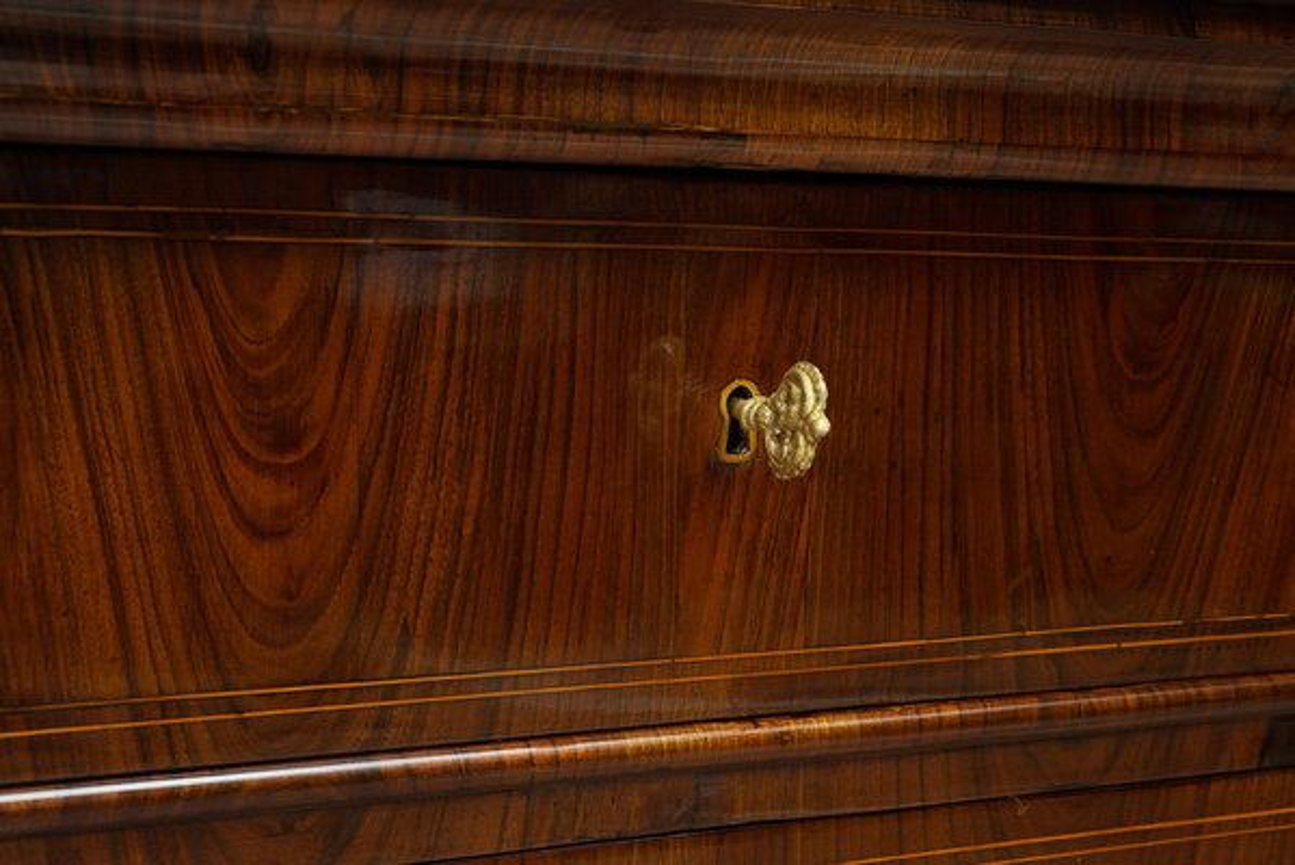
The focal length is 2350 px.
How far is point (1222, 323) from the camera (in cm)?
74.0
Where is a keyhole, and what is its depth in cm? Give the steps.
Location: (733, 429)
Edge pixels: (733, 463), (738, 379)
Size in the image = √((738 - 733)² + (463 - 379)²) = 84 px
Actual size ≈ 2.5 cm
Depth = focal length × actual size / size in the image = 2350 × 2.5 / 84 = 69.9 cm
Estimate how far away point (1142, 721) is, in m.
0.76
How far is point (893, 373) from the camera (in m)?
0.71
